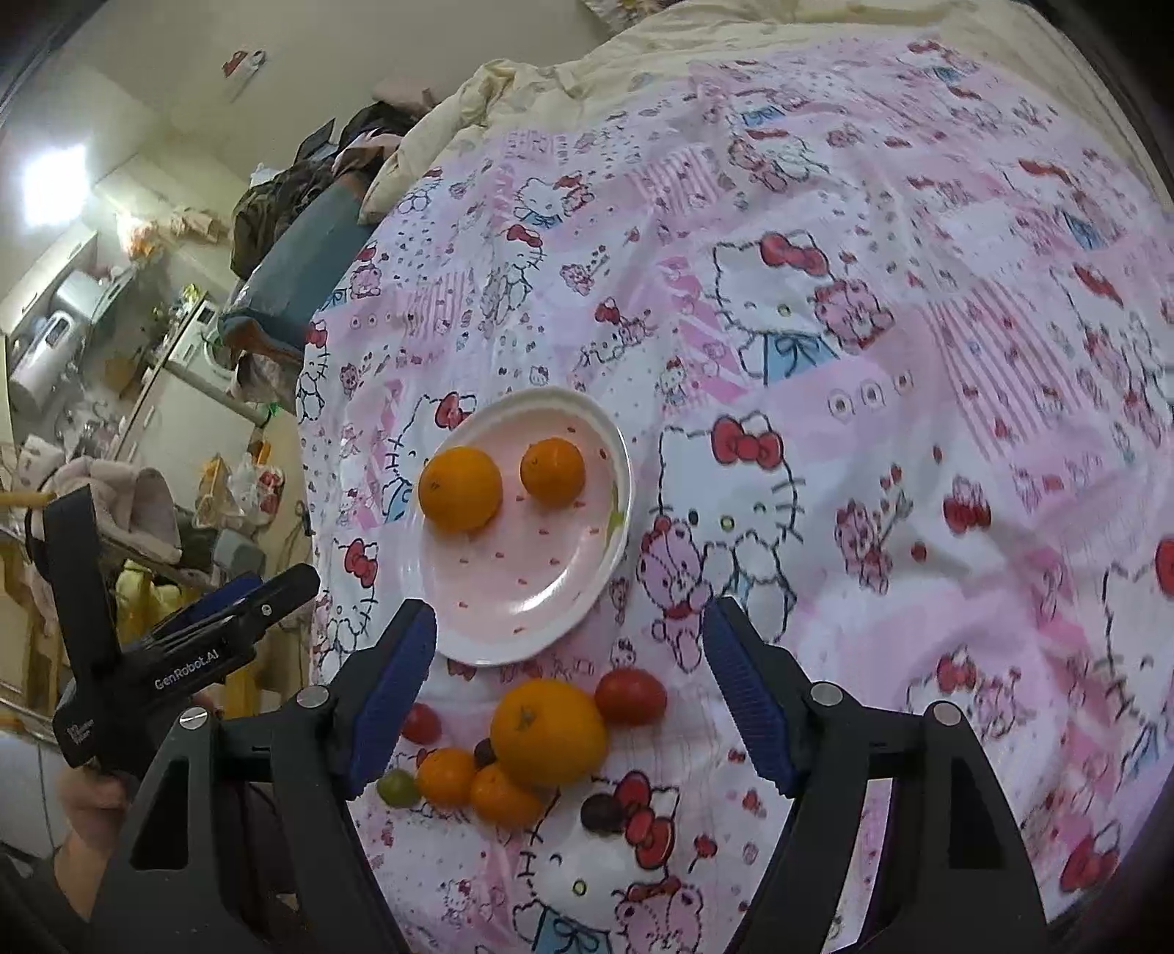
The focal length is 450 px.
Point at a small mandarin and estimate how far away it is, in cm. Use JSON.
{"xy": [553, 470], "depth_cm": 28.5}
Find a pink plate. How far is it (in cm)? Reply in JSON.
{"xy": [512, 588], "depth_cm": 30.1}
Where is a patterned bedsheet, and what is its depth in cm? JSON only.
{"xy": [917, 354], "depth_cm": 19.0}
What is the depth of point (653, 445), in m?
0.274
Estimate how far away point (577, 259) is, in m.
0.410
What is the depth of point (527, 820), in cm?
20.6
